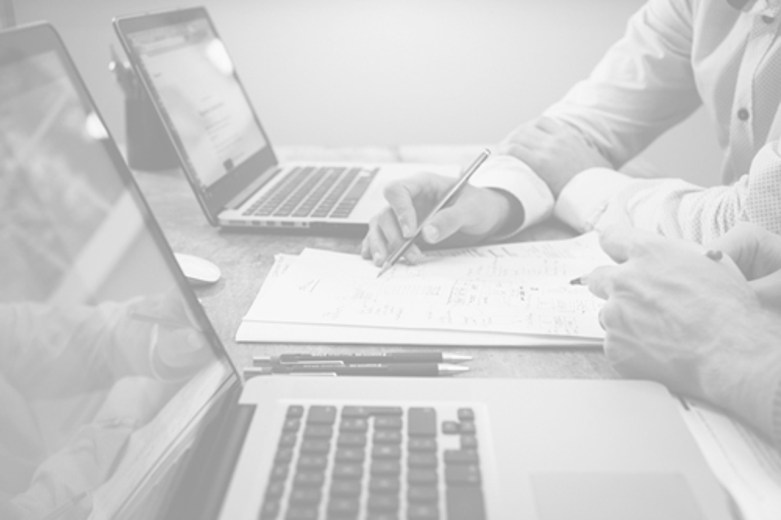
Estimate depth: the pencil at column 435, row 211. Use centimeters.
84.2 centimeters
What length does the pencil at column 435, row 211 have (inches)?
5.1 inches
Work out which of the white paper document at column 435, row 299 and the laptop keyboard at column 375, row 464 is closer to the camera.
the laptop keyboard
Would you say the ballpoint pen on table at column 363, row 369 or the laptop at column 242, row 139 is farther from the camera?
the laptop
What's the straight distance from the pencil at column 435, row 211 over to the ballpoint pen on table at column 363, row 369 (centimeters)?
22.2 centimeters
